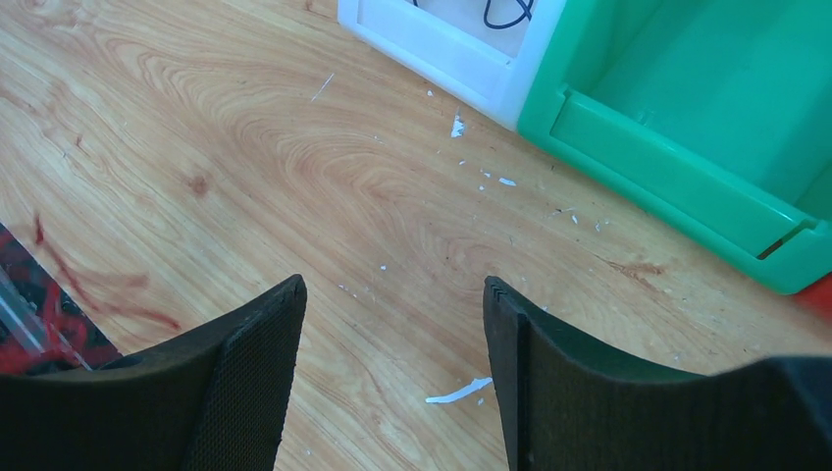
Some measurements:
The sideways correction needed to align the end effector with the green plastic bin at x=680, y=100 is 0.132 m to the right.
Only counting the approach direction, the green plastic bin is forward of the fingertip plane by 0.094 m.
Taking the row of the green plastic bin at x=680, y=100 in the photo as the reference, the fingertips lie below it.
